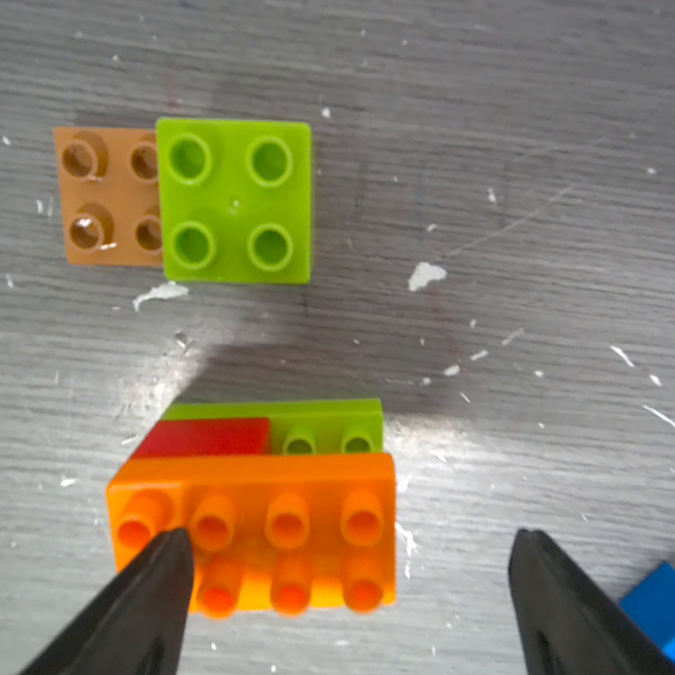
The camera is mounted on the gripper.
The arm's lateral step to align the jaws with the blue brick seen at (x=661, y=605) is 0.091 m right.
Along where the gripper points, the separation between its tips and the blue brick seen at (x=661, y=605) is 0.023 m.
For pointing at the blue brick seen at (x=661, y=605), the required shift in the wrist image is down.
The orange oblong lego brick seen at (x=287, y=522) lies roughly 0.018 m from the fingertips.
